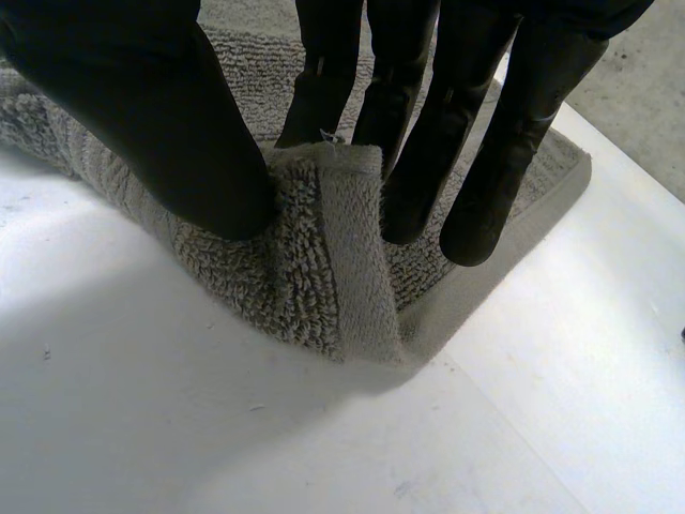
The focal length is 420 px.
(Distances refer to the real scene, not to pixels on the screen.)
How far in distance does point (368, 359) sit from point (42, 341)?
84 millimetres

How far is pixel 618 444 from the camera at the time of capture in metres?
0.163

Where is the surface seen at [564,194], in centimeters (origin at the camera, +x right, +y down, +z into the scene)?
(16.5, -4.3, 30.6)

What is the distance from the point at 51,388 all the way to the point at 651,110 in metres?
0.653

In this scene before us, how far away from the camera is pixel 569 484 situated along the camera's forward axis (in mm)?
140

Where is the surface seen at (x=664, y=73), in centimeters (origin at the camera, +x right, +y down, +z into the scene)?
(38.8, -21.5, 49.9)

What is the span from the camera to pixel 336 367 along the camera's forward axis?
125 millimetres

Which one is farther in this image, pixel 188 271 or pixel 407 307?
pixel 407 307

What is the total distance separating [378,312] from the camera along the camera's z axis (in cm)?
11.3

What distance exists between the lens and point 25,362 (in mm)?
91

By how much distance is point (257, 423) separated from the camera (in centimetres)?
10.5

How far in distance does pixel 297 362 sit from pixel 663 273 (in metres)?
0.314

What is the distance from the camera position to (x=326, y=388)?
120 millimetres

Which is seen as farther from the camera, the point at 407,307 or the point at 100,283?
the point at 407,307

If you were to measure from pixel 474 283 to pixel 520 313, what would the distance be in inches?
1.03

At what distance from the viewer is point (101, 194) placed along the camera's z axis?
0.408 ft

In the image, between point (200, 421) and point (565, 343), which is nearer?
point (200, 421)
